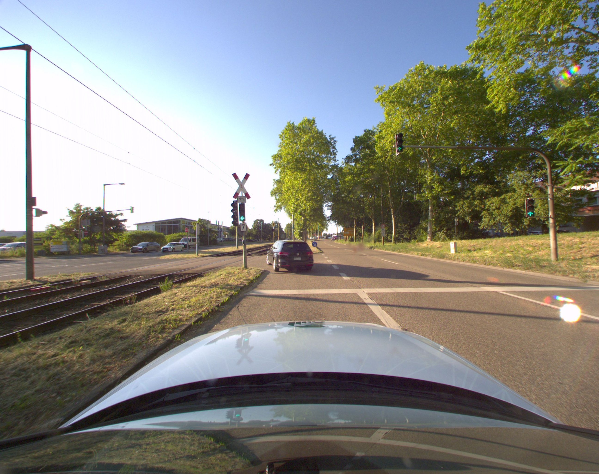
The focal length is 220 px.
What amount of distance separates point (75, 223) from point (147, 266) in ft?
94.3

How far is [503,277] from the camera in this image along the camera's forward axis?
8322mm

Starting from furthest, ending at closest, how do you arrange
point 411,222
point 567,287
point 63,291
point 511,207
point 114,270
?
point 411,222 → point 511,207 → point 114,270 → point 63,291 → point 567,287

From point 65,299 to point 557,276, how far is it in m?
16.4

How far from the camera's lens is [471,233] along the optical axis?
30262 mm

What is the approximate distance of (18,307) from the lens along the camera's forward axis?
5.77 meters

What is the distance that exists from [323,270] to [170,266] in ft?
31.8

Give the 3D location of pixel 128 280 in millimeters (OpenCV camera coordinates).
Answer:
(-7600, 1898, 9696)

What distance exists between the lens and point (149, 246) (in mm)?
35067

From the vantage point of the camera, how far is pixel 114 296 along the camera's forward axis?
689 cm

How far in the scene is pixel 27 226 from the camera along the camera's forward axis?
9.32m

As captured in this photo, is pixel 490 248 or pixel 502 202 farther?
pixel 502 202

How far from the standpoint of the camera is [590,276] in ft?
24.3

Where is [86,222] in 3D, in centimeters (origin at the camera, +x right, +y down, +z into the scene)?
(-2841, -163, 2928)

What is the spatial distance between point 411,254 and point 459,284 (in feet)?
43.6

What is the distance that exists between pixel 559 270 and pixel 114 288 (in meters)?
15.7

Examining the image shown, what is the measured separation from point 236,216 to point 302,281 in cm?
3242

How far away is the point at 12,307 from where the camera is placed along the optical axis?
5.87m

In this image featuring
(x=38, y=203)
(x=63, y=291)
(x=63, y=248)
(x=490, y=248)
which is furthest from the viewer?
(x=63, y=248)

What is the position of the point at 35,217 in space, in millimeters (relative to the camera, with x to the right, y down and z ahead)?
(-11480, -748, 9580)

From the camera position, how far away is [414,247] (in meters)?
21.6

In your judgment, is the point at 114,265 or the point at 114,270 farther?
the point at 114,265

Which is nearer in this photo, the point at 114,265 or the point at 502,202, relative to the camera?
the point at 114,265
